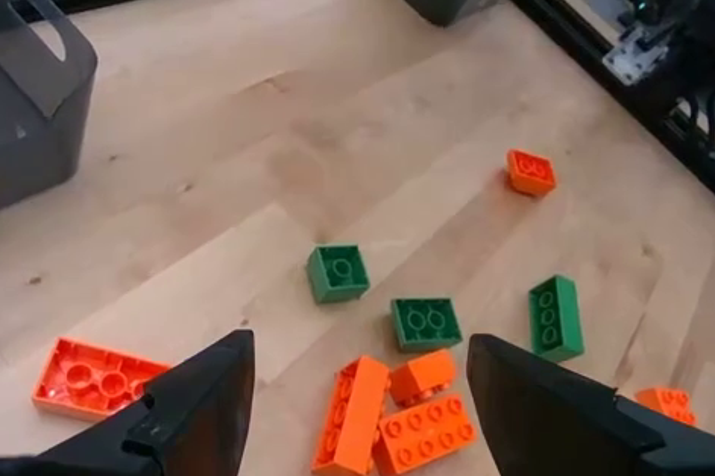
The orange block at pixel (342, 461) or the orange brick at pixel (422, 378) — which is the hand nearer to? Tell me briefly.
The answer is the orange block.
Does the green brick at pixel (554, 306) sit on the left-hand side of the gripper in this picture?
no
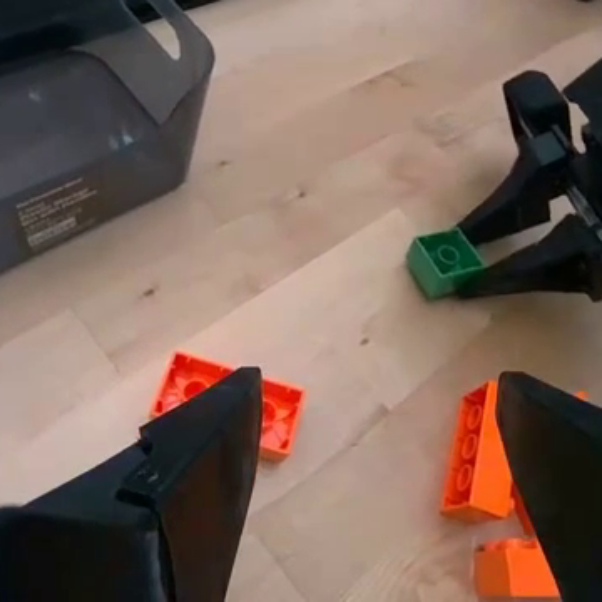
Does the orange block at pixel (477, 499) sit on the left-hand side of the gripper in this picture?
no
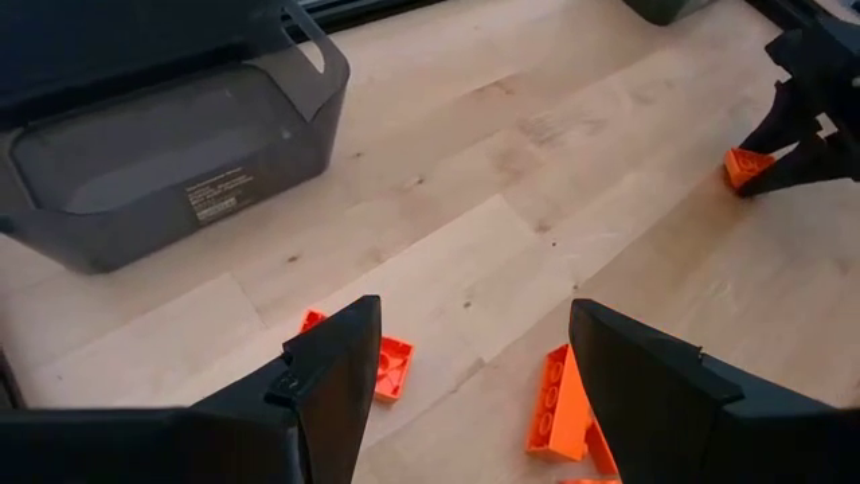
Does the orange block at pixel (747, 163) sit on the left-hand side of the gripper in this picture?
no
